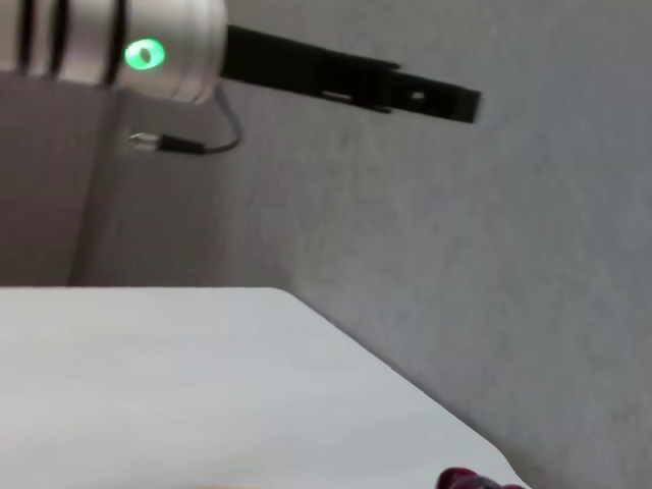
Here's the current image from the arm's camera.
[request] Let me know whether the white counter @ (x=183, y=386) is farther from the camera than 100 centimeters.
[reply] no
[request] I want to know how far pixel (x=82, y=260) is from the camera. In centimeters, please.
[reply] I'd say 160.9 centimeters.
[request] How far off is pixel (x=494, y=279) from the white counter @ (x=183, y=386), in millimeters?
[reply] Straight line: 357 millimeters.
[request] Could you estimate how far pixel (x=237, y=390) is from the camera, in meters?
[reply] I'd estimate 0.647 meters.
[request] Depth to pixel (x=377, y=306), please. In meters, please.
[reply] It's 0.844 meters away.
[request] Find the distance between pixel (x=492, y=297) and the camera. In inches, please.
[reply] Depth: 27.6 inches.
